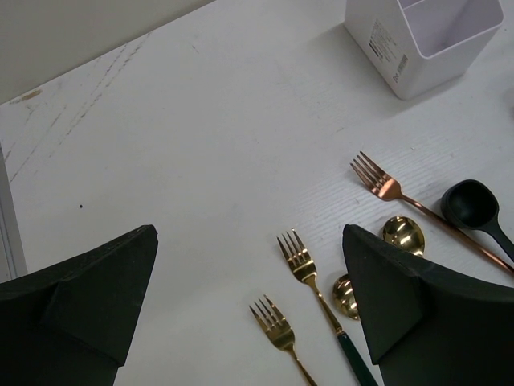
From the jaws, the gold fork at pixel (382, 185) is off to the right as seen in the photo.
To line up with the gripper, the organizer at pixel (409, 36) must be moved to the left in this image.
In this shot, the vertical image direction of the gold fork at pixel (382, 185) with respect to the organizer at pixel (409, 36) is down.
